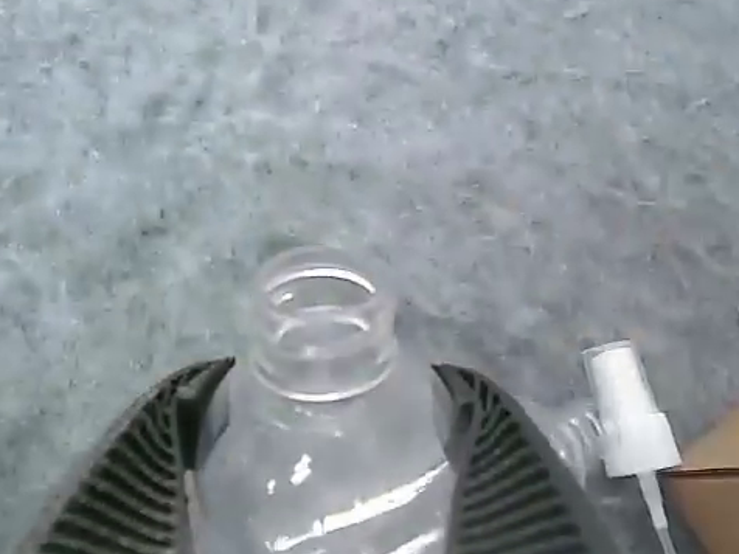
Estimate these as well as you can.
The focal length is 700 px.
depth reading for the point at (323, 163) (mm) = 253
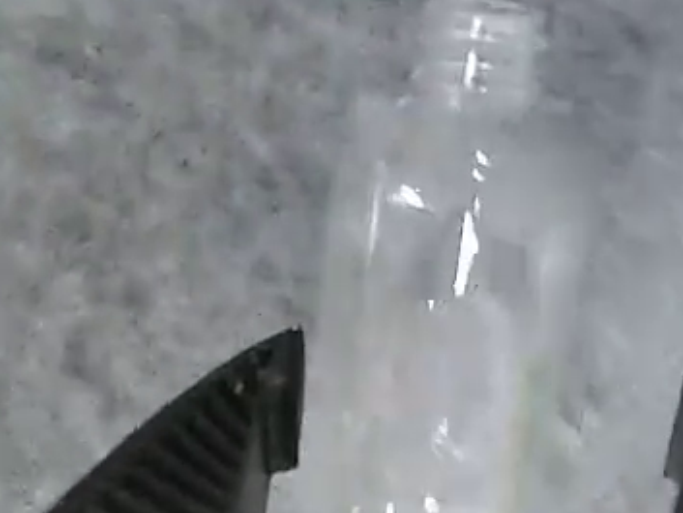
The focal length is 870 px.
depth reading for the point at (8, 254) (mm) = 165
